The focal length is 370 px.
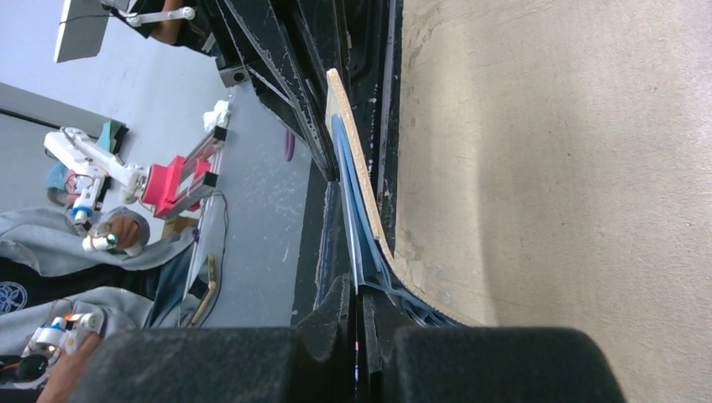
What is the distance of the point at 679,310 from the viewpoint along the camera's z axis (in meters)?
0.151

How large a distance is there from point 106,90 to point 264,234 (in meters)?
2.554

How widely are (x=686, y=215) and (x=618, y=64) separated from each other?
8.9cm

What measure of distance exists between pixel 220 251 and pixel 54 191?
233.9 cm

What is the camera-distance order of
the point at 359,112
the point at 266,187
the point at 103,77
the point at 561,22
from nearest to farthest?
1. the point at 561,22
2. the point at 359,112
3. the point at 266,187
4. the point at 103,77

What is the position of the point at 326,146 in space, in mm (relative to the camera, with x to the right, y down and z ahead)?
(-17, -28, 169)

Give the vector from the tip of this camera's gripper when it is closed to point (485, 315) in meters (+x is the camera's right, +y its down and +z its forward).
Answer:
(0.077, 0.040, 0.073)

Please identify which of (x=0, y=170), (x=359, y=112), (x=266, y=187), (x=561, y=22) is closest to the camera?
(x=561, y=22)

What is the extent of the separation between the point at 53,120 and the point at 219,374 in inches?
118.25

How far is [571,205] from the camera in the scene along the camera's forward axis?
197 mm

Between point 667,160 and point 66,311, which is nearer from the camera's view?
point 667,160

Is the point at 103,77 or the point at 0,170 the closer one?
the point at 0,170

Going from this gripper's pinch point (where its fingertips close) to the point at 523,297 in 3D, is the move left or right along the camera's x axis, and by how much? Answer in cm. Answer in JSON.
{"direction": "right", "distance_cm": 9.3}

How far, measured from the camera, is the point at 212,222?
0.709 meters

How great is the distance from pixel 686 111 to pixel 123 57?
3047mm

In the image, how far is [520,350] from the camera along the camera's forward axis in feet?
0.107

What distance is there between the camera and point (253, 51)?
0.620ft

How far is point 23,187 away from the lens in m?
2.170

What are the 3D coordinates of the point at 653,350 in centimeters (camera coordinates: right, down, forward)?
(12.5, 6.2, 15.5)

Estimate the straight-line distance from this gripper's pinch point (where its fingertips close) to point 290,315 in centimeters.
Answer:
27.0

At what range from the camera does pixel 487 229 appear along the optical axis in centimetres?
23.5

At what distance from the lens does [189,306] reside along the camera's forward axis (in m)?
0.655

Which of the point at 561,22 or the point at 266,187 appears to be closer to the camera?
the point at 561,22

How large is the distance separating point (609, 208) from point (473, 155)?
3.83 inches

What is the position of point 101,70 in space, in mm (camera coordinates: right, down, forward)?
(-1718, -895, 2365)

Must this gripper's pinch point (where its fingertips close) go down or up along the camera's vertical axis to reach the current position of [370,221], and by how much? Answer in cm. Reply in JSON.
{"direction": "up", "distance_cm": 2.2}

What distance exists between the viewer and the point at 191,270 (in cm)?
75.7
